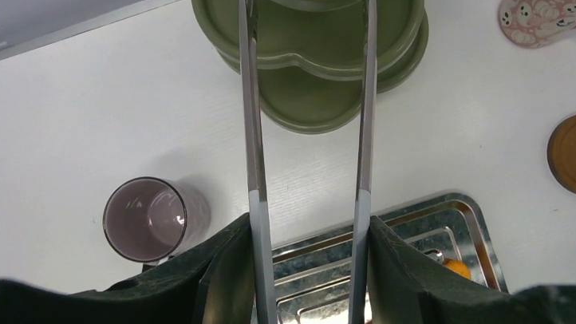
Check the distance from my fingertips to the mauve mug at (156, 211).
=> Around 355 mm
Tell me how far the end effector's fingertips are from the pink mug at (542, 9).
=> Around 396 mm
